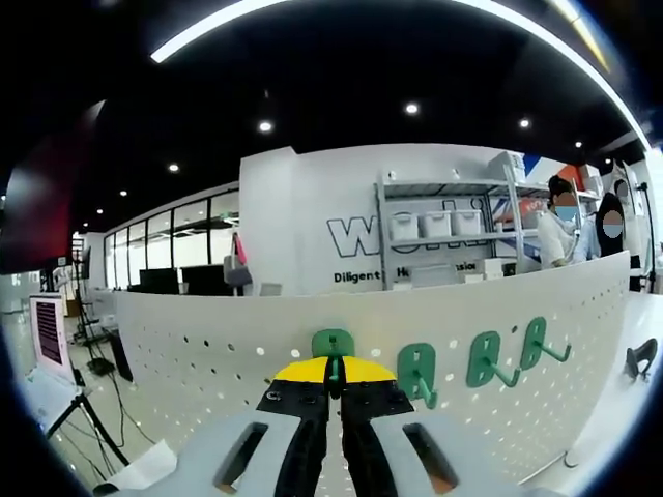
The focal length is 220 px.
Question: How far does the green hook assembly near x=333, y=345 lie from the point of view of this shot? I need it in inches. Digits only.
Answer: 4.9

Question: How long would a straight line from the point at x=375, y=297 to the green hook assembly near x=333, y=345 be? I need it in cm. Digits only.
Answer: 3.8

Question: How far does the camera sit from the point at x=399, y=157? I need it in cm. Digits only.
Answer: 247.9

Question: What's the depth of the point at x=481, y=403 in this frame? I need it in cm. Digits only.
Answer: 11.2

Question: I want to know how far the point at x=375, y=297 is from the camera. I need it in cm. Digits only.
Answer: 12.4

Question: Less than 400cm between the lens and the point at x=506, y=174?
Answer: yep

